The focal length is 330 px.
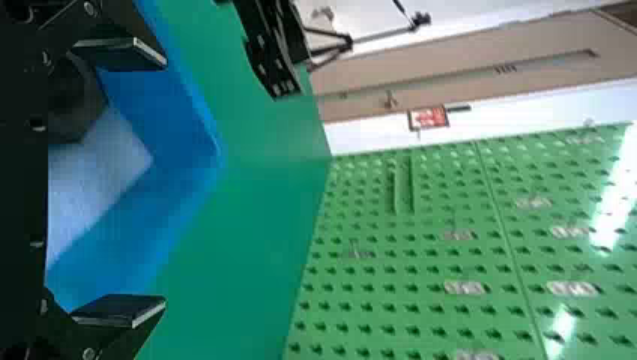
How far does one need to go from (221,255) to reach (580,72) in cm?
177.9

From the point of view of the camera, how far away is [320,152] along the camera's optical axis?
1095mm

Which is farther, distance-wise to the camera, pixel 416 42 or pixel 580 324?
pixel 416 42

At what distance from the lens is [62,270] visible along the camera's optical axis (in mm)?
273

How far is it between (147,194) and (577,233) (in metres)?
0.863

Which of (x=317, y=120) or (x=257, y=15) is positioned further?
(x=317, y=120)

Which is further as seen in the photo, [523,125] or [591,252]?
[523,125]

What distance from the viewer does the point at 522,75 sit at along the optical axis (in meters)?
1.585

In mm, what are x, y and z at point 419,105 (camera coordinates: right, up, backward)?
(491, 382, -1594)

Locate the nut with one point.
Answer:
[72, 102]

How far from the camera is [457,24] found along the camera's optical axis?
7.830 ft

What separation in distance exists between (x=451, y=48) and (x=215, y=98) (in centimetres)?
195.7

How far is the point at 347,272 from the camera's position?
0.815 m

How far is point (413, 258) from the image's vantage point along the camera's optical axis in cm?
79.2

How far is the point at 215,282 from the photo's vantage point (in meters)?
0.497

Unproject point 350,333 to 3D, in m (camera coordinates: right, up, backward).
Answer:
(0.065, -0.321, -0.688)

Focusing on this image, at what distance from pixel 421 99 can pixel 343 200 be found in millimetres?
888

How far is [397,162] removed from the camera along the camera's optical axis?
3.597 ft
